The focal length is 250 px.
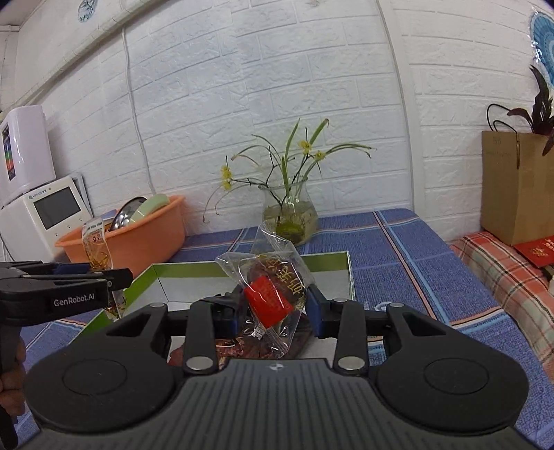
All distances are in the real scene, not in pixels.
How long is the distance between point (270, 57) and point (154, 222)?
439 millimetres

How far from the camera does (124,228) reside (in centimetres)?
40.2

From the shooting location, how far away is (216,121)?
0.566 meters

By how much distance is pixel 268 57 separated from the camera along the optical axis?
19.47 inches

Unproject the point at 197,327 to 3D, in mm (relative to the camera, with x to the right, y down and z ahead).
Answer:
(-25, 32, 73)

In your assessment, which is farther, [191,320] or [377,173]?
[377,173]

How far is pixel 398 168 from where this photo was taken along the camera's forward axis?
1.780 ft

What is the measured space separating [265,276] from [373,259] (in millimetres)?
305

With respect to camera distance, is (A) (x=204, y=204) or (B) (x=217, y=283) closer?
(B) (x=217, y=283)

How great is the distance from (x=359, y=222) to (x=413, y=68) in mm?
387

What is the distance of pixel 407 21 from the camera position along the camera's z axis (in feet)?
1.320

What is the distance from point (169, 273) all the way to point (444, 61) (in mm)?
723

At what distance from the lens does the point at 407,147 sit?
0.522m

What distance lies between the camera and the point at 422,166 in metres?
0.523

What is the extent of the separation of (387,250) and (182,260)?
0.410 metres

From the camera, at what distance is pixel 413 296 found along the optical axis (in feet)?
0.921

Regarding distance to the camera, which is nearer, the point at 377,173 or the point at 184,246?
the point at 377,173

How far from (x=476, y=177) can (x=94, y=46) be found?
45.40 inches

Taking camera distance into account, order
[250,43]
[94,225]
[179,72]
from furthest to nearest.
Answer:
[179,72], [250,43], [94,225]

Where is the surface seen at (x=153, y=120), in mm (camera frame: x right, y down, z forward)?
(-328, -276, 583)

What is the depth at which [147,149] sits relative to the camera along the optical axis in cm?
61.4

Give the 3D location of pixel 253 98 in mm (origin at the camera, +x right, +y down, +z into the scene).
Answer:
(-55, -287, 536)

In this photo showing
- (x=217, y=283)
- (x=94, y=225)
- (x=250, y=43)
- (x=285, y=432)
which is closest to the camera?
(x=285, y=432)
